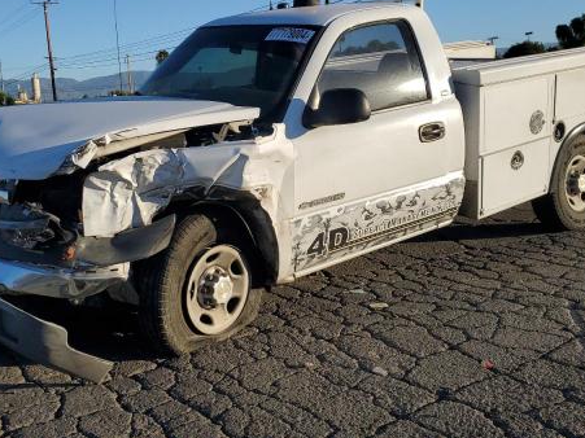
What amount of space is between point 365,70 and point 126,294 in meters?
2.21

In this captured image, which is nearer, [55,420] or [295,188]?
[55,420]

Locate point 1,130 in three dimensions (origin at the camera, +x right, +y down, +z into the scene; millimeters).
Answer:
(-1579, -483, 4044)

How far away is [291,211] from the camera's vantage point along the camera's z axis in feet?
14.3

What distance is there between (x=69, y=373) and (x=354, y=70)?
261 centimetres

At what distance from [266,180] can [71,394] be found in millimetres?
1492

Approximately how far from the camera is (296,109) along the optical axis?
14.6 feet

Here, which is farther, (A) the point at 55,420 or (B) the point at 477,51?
(B) the point at 477,51

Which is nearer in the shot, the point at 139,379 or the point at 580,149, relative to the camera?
the point at 139,379

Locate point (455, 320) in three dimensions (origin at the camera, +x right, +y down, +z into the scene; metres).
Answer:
(0.98, 0.61, 4.61)

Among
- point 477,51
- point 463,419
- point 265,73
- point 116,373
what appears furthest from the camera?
point 477,51

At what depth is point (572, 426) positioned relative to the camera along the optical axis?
10.8 ft

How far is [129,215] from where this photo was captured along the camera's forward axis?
3662 millimetres

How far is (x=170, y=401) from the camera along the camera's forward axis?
368 centimetres

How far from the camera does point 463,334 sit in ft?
14.4

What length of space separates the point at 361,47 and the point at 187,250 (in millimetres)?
1984

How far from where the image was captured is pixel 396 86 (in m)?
5.08

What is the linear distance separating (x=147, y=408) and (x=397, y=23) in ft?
10.3

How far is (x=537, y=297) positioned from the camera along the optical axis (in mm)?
4985

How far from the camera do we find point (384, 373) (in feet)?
12.8

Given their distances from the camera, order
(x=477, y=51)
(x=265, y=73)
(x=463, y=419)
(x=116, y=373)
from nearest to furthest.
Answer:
(x=463, y=419) → (x=116, y=373) → (x=265, y=73) → (x=477, y=51)

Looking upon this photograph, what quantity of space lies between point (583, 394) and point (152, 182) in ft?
7.48

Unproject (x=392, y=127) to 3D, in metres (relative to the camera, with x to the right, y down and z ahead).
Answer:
(0.65, -0.59, 4.90)
